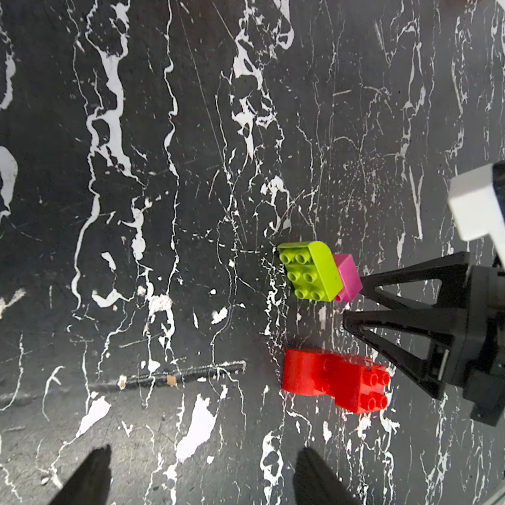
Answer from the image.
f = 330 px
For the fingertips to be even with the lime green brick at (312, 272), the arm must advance 6 inches.
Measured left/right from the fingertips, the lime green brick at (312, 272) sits 3 inches right.
